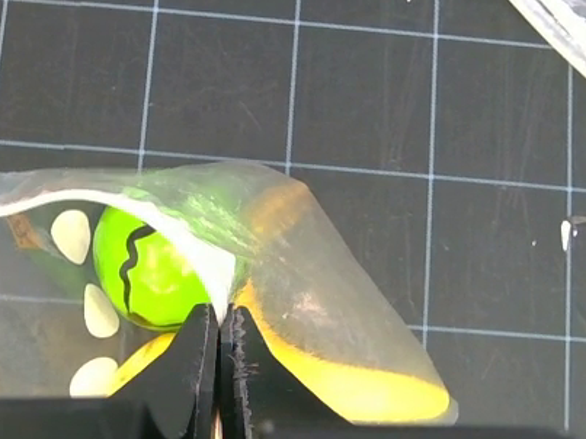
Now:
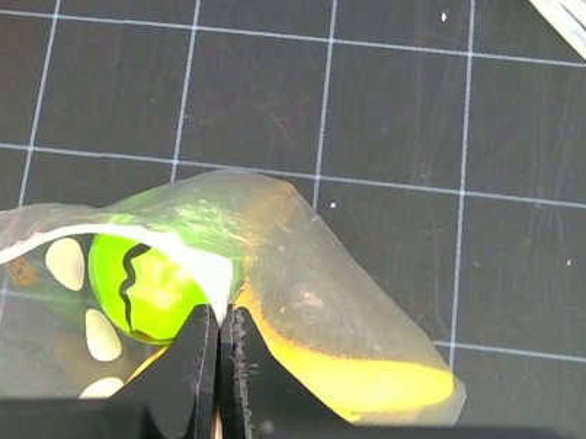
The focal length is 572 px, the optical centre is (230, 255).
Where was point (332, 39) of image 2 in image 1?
[298, 22]
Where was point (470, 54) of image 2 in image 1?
[436, 36]
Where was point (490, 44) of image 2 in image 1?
[455, 25]
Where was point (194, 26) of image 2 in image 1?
[155, 9]
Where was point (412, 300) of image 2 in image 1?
[385, 285]
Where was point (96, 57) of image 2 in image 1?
[53, 42]
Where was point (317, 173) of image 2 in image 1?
[288, 161]
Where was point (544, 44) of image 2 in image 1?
[507, 25]
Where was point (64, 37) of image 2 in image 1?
[17, 20]
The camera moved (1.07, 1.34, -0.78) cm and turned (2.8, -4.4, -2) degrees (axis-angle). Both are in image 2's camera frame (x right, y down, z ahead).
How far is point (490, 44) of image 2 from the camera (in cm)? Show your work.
In image 1: (455, 25)
Lens distortion: small
Without the rotation = (455, 25) rotated by (-2.8, 4.4, 2) degrees = (510, 58)
Parallax in x = 510 - 490 = 20 px
Pixels from centre = 510 - 230 = 280 px
Depth = (focal length * move right - pixels from centre * move ahead) / parallax = (572 * 1.07 - 280 * (-0.78)) / 20 = (612.04 - (-218.4)) / 20 = 830.44 / 20 = 41.5 cm
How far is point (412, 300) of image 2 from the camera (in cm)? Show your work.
In image 1: (385, 285)
Lens distortion: small
Without the rotation = (385, 285) rotated by (-2.8, 4.4, 2) degrees = (432, 321)
Parallax in y = 321 - 300 = 21 px
Pixels from centre = 321 - 255 = 66 px
Depth = (focal length * move down - pixels from centre * move ahead) / parallax = (572 * 1.34 - 66 * (-0.78)) / 21 = (766.48 - (-51.48)) / 21 = 817.96 / 21 = 39.0 cm
